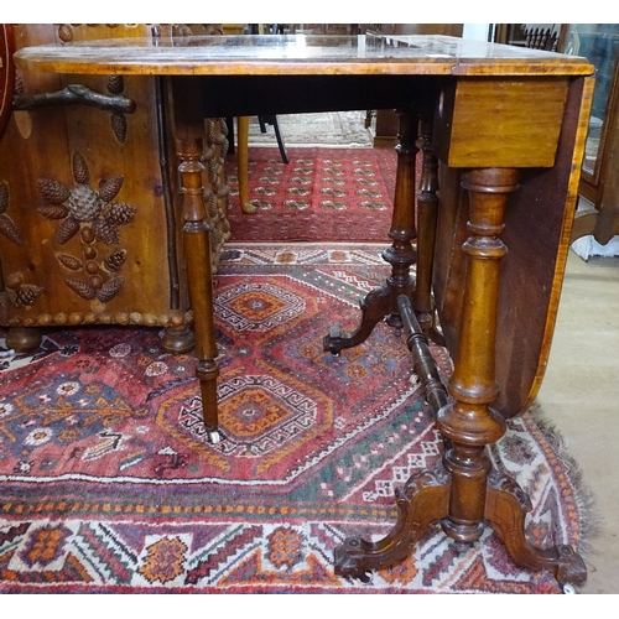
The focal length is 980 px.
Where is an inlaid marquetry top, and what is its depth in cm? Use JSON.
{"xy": [302, 55], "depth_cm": 125.6}
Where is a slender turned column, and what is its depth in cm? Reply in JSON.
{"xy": [474, 358], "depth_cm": 133.3}
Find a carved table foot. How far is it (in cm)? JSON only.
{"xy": [406, 529], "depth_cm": 141.7}
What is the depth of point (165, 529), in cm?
150.1
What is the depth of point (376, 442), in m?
1.717
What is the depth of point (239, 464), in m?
1.657
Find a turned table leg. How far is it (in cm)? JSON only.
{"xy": [468, 425], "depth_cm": 136.1}
